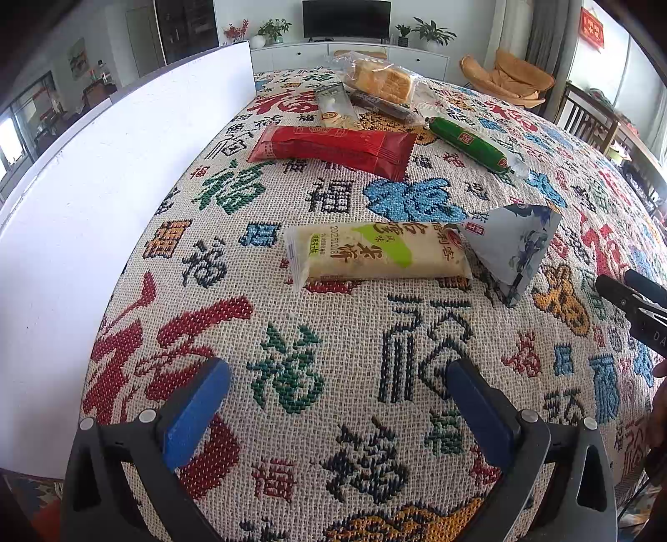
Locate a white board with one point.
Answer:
(104, 188)

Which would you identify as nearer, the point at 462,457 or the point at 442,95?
the point at 462,457

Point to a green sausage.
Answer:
(471, 144)

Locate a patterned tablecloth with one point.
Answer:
(334, 334)

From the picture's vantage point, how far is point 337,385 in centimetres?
10.6

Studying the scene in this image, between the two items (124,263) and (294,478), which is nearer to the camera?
(294,478)

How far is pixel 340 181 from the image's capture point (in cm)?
17.7

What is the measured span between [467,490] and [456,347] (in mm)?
72

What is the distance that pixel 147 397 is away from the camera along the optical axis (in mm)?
97

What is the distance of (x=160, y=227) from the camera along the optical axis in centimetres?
15.8

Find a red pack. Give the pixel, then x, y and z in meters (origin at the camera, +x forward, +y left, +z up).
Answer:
(334, 148), at (0.161, 0.002, 0.097)

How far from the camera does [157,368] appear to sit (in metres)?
0.106

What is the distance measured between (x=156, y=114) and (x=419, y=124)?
0.857 ft

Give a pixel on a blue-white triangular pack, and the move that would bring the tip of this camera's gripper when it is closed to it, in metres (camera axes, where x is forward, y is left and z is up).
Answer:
(515, 246), offset (-0.020, -0.094, 0.056)

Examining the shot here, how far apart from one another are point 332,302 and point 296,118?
0.231 meters

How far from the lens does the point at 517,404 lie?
0.095 metres

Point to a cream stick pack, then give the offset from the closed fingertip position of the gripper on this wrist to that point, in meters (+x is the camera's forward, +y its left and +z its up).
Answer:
[336,109], offset (0.093, 0.001, 0.222)

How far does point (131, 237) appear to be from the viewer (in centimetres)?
14.1

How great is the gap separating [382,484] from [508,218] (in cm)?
13.9

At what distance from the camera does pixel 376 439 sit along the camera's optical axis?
9.4 centimetres

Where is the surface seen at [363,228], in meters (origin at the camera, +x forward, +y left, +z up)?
(0.132, -0.014, 0.031)

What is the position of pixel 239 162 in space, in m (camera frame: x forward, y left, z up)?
(0.195, 0.086, 0.109)

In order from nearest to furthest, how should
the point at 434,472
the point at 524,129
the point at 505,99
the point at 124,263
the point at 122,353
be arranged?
1. the point at 434,472
2. the point at 122,353
3. the point at 124,263
4. the point at 524,129
5. the point at 505,99
